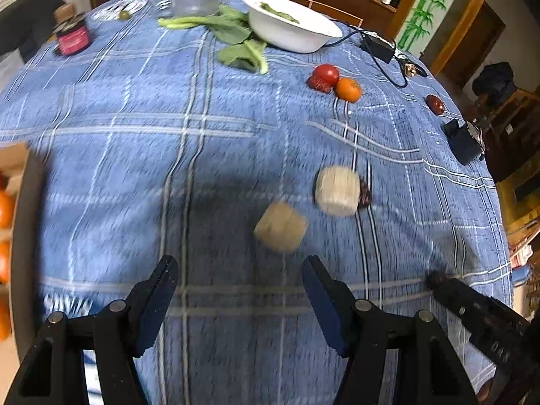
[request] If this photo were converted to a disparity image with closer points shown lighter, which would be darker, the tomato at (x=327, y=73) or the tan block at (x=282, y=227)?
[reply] the tomato
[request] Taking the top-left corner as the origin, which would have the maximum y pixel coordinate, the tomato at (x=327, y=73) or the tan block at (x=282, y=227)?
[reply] the tan block
